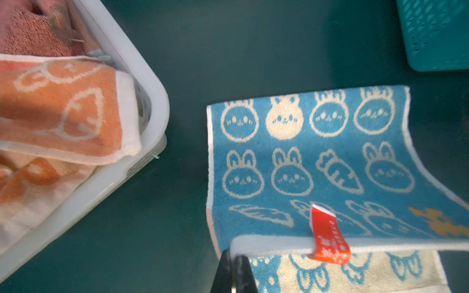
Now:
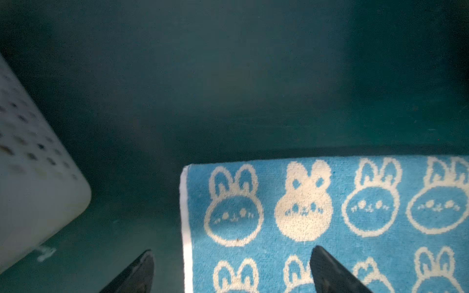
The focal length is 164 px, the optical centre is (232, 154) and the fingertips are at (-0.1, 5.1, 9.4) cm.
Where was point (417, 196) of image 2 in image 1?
[359, 107]
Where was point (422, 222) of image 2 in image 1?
[365, 126]
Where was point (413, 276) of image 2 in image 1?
[363, 160]
